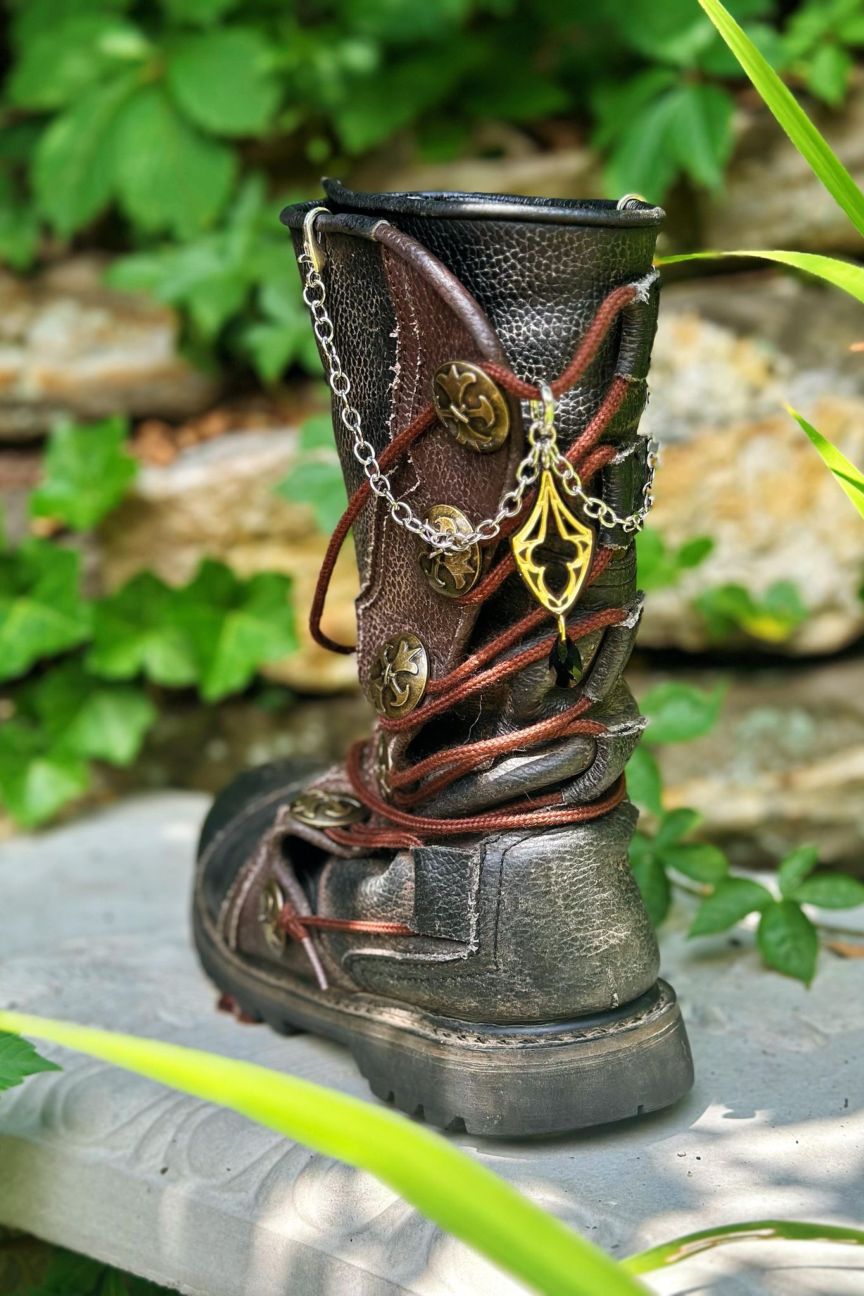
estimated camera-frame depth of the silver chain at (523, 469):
619 millimetres
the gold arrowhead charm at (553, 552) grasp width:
25 millimetres
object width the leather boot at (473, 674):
100 millimetres
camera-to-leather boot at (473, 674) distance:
649 millimetres
